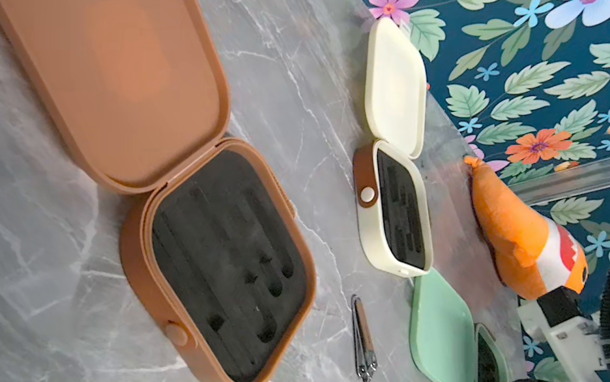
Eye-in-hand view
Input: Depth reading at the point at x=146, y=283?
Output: About 17.9 cm
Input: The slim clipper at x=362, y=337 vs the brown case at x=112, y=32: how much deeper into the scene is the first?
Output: About 14.1 cm
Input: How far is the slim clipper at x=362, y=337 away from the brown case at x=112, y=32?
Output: About 25.3 cm
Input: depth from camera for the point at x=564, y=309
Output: About 41.4 cm
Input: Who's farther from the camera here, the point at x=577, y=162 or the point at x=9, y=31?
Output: The point at x=577, y=162
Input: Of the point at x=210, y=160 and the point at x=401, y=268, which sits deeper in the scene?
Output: The point at x=401, y=268
